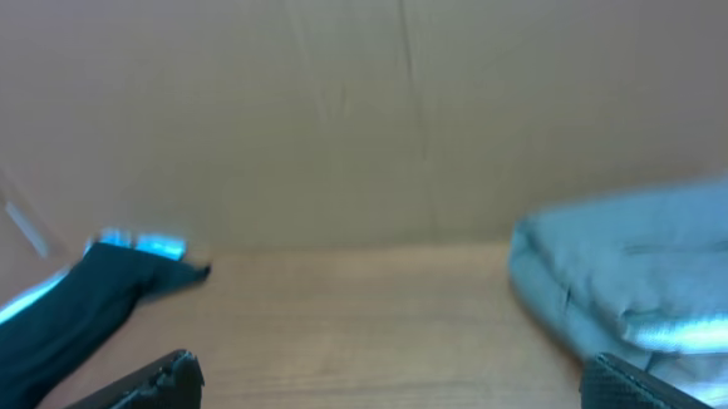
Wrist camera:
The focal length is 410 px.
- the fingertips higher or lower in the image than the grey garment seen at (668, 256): lower
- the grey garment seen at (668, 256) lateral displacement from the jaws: right 28.8 cm
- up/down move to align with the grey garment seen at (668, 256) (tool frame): down 13.5 cm
